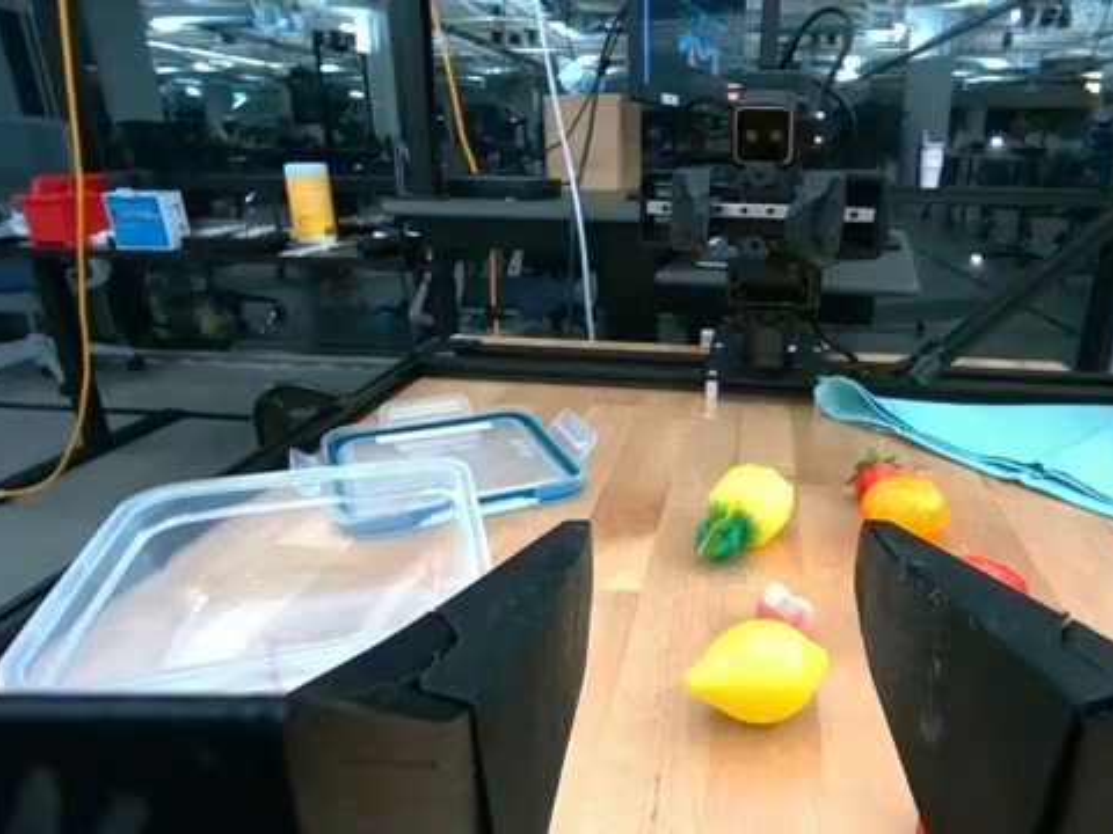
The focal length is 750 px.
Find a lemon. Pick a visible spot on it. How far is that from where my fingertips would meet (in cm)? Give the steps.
Where the fingertips would meet: pixel (730, 556), depth ≈ 11.0 cm
Lemon: pixel (759, 672), depth ≈ 31.4 cm
Forward = object depth - fingertip depth = 31.4 - 11.0 = 20.4 cm
Right of the fingertips ≈ 3.1 cm
Down from the fingertips ≈ 8.5 cm
Straight-line distance = sqrt(forward^2 + right^2 + down^2) = sqrt(20.4^2 + 3.1^2 + 8.5^2) = 22.3 cm
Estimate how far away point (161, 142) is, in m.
3.428
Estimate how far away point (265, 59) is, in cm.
335.5
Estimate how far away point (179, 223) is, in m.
2.010
